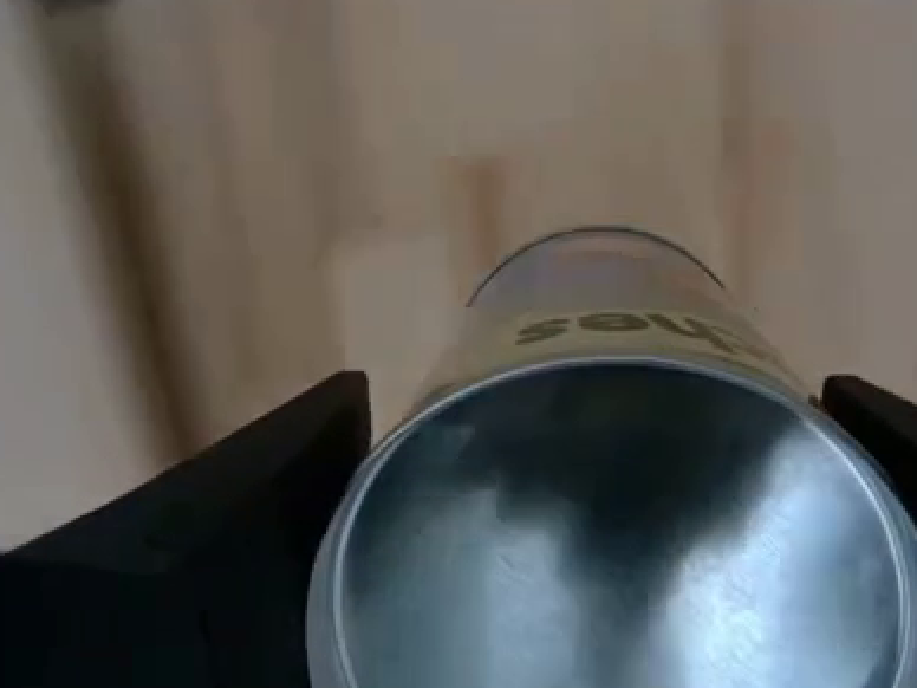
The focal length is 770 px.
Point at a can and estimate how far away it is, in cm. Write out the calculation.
Position in the image: (620, 537)
Endpoints: (365, 465), (873, 465)
Apparent size = 873 − 365 = 508 px
Physical size ≈ 5.4 cm
Distance = focal length × physical size ÷ apparent size = 770 × 5.4 ÷ 508 = 8.2 cm
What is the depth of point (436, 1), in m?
0.233
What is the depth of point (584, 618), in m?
0.091
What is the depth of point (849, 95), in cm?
22.4
